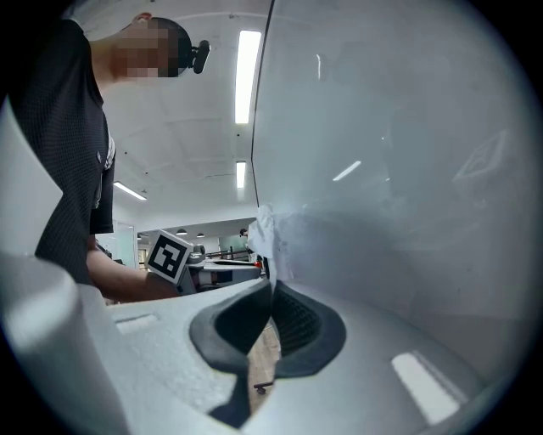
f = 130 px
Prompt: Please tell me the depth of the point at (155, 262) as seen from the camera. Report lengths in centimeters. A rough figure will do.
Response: about 15 centimetres

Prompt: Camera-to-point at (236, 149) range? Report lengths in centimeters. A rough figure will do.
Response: about 335 centimetres

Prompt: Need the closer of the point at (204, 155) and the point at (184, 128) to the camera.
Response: the point at (184, 128)

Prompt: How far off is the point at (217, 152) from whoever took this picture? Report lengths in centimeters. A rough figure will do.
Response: about 335 centimetres

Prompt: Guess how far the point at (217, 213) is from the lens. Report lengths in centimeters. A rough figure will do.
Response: about 464 centimetres

